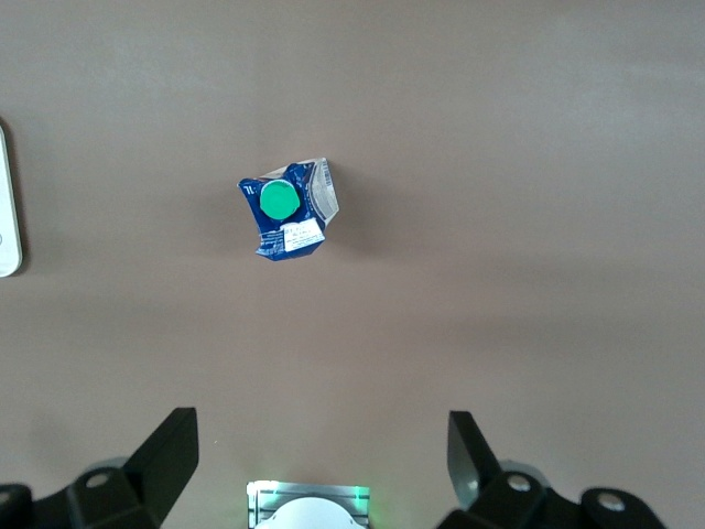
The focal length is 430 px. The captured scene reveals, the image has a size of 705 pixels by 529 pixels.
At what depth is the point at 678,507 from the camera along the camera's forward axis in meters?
0.680

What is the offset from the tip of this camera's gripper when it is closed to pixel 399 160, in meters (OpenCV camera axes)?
(0.067, -0.195, 0.380)

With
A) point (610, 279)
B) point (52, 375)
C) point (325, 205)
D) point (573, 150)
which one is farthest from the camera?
point (52, 375)

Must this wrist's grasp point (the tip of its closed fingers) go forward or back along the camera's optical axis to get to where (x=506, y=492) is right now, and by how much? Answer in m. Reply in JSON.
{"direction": "back", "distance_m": 0.063}

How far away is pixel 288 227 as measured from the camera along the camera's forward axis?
0.371 m

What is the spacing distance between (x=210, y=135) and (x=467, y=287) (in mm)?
393

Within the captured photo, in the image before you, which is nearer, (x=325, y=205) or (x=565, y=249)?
(x=325, y=205)

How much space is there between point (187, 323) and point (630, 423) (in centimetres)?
67.6

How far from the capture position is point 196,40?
50.8 centimetres

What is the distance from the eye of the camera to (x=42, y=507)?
0.103m

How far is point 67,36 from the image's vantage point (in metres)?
0.509

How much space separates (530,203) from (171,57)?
48.6cm

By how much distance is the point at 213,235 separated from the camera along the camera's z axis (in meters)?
0.571

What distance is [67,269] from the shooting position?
0.586 meters

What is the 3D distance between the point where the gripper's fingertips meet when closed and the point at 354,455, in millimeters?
550

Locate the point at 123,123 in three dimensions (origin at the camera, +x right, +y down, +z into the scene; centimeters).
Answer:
(-29.3, -18.0, 53.5)

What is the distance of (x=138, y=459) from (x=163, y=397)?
0.587 metres

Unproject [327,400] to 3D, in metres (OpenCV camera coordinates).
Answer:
(-0.041, 0.200, 0.636)

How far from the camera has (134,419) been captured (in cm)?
64.7

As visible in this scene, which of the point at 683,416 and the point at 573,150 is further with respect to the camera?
the point at 683,416

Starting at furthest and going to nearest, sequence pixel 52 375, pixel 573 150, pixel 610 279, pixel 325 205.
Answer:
1. pixel 52 375
2. pixel 610 279
3. pixel 573 150
4. pixel 325 205

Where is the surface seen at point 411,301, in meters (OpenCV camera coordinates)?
(0.078, 0.049, 0.593)

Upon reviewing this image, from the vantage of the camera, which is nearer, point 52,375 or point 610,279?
point 610,279

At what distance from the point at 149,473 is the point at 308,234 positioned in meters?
0.270

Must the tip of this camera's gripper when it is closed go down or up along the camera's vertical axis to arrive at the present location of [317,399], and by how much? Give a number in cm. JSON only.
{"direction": "down", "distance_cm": 13.9}

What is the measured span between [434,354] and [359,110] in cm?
34.8

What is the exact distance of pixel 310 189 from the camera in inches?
15.47
